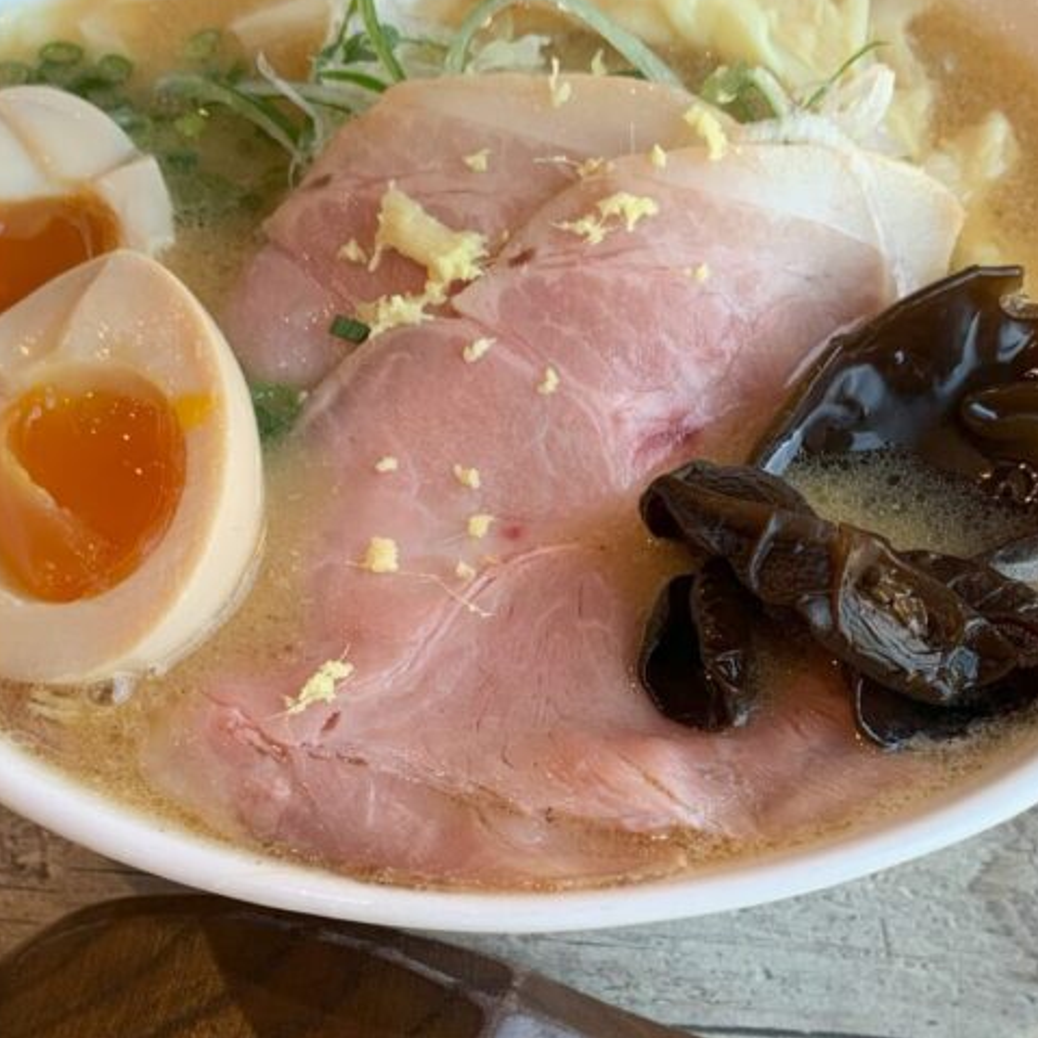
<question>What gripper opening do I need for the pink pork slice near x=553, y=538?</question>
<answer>Somewhere near 9.0 cm.</answer>
